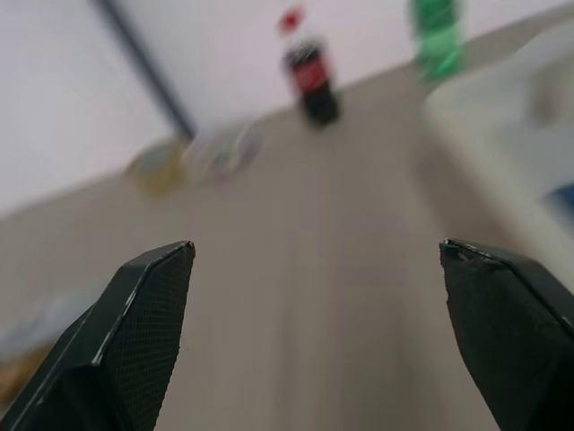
The range from the camera to point (139,286) is seven centimetres.
Checking point (100,304) against point (102,13), the one with less depth is point (100,304).
The depth at point (211,161) is fifty-seven centimetres.
The depth at point (492,391) is seven centimetres.
Measured point to point, point (501,281) and point (139,286) are seven centimetres apart.
Seen from the camera, point (501,281) lies at a depth of seven centimetres.
In this image, the depth of point (520,298) is roughly seven centimetres.
